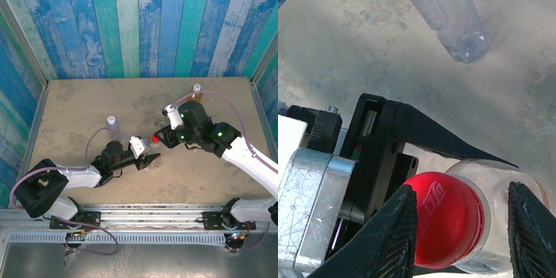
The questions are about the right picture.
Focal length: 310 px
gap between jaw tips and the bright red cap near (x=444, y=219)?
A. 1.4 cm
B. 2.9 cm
A
